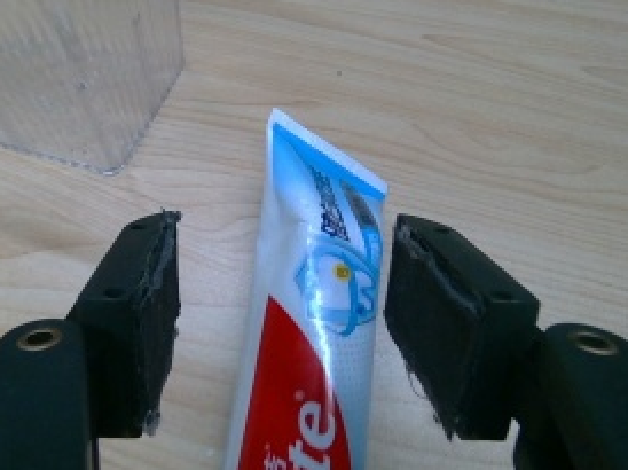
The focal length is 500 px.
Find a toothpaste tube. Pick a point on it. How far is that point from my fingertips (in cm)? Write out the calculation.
Where the fingertips would meet: pixel (283, 274), depth ≈ 11.2 cm
Toothpaste tube: pixel (296, 436), depth ≈ 12.3 cm
Forward = object depth - fingertip depth = 12.3 - 11.2 = 1.1 cm
Right of the fingertips ≈ 0.4 cm
Down from the fingertips ≈ 4.1 cm
Distance = √(forward² + right² + down²) = √(1.1² + 0.4² + 4.1²) = 4.3 cm
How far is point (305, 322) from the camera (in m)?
0.138
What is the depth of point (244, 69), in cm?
24.5
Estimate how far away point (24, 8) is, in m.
0.142
